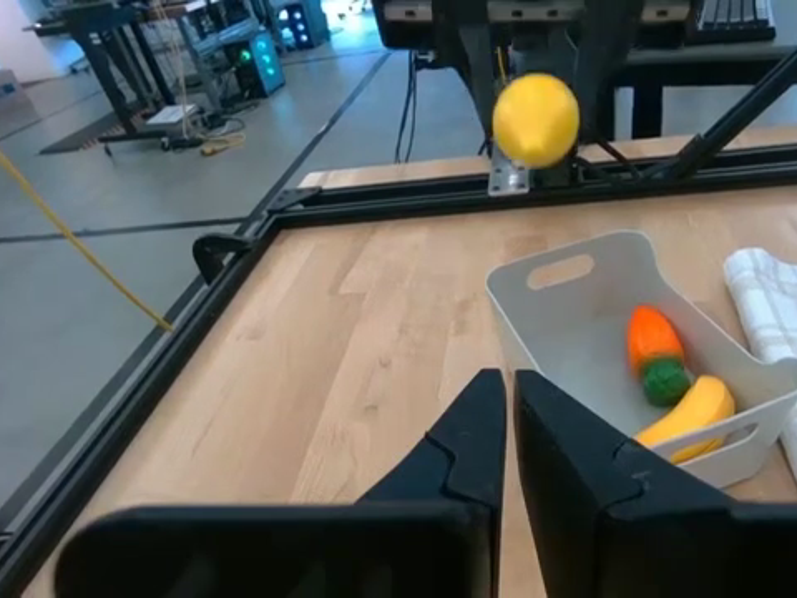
Tell me how far into the scene the small translucent grey plastic container at (563, 321) sits, measured from the camera. No need to be exact. Use a full sentence.
Answer:
Seen from the camera, the small translucent grey plastic container at (563, 321) lies at a depth of 0.45 m.
The banana at (708, 404) and the lemon at (537, 113): which one is nearer to the camera? Use a full sentence.
Answer:
Looking at the banana at (708, 404) and the lemon at (537, 113), what sits nearer the lens is the lemon.
Tell me how wide the lemon at (537, 113) is. No need to be exact. Use a full sentence.
Answer:
A grasp on the lemon at (537, 113) requires a jaw opening of about 0.04 m.
Report the point-to-point distance between the banana at (708, 404) and the lemon at (537, 113). No need to be exact. Use a full sentence.
Answer:
The actual distance between the banana at (708, 404) and the lemon at (537, 113) is close to 0.21 m.
